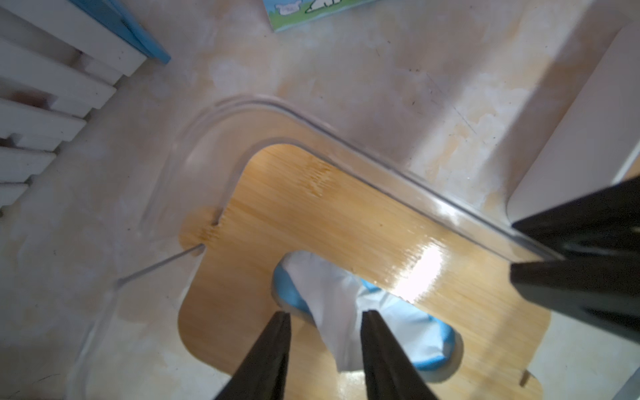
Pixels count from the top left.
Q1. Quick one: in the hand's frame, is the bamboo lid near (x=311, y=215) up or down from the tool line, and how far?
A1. 3.6 centimeters up

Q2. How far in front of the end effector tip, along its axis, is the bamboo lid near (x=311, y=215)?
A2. 2.5 centimeters

